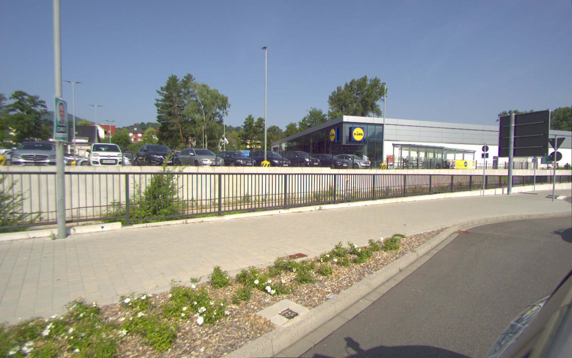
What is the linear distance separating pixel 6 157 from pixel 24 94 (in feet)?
279

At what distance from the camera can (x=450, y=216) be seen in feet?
32.7

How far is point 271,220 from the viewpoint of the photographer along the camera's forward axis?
28.1 ft

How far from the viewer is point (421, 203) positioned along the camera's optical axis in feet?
45.5

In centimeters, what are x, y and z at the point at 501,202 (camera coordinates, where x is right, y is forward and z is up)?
(1102, 1485, -129)

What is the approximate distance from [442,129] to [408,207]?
39176mm

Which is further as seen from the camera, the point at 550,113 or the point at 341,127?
the point at 341,127

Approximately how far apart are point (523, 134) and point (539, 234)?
16.6 meters

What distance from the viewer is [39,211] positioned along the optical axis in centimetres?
1276

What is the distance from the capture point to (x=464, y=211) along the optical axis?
11.3 metres

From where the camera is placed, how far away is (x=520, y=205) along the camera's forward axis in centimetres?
1368

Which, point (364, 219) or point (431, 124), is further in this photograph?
point (431, 124)

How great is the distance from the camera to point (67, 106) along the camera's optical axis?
6.22 metres

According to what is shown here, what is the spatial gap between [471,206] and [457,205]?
554 mm

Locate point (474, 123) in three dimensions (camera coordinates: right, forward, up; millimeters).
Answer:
(30187, 46512, 7879)

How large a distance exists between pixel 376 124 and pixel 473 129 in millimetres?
18044

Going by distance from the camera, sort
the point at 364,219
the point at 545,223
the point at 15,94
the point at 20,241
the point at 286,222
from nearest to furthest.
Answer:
the point at 20,241
the point at 286,222
the point at 364,219
the point at 545,223
the point at 15,94

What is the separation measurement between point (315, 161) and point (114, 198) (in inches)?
538

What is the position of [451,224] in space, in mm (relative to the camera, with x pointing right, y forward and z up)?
(4903, 8557, -1369)

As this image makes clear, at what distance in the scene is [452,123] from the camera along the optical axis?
45.4 meters

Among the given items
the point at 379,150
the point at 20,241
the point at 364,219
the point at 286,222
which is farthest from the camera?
the point at 379,150

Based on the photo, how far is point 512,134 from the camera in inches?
820

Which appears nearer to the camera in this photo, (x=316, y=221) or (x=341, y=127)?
(x=316, y=221)
